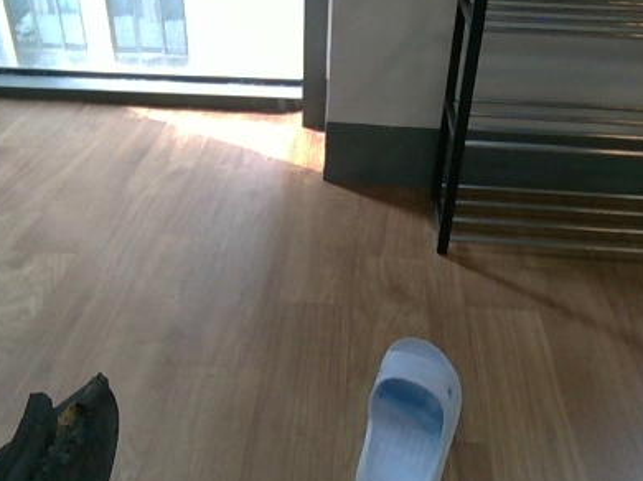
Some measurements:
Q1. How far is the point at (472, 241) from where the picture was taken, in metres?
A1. About 1.077 m from the camera.

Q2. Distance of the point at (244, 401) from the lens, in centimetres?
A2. Somewhere near 76.5 cm.

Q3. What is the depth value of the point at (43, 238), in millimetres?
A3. About 1065 mm.

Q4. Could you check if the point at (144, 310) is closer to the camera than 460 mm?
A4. No

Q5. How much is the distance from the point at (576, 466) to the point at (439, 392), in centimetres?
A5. ~16.4 cm

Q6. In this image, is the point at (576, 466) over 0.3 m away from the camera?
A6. Yes

